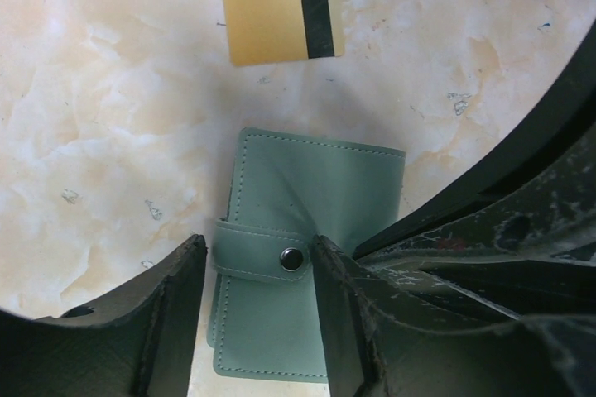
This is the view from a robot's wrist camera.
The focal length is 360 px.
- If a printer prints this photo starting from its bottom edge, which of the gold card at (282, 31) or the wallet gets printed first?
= the wallet
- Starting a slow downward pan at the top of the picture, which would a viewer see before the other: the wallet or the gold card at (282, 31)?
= the gold card
